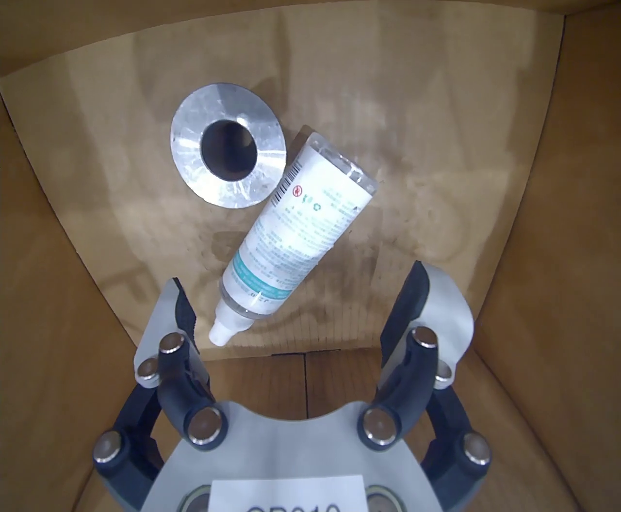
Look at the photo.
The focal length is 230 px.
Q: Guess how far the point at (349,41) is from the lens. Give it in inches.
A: It's 4.0 in away.
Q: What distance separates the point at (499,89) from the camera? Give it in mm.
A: Looks like 111 mm.
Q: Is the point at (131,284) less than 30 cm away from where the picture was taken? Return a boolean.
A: true
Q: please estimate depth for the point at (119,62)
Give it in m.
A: It's 0.103 m away.
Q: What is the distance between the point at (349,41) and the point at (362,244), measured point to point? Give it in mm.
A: I get 107 mm.
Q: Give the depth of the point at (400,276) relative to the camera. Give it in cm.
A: Approximately 16.5 cm.
